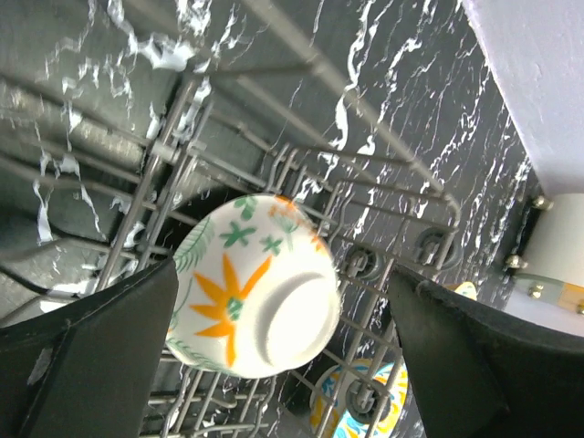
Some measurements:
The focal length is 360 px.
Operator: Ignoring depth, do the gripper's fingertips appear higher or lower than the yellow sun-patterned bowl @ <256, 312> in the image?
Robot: higher
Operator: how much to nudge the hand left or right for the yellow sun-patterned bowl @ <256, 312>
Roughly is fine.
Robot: left 1 centimeter
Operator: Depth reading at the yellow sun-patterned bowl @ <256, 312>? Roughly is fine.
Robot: 16 centimeters
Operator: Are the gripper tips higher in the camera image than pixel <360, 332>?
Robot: yes
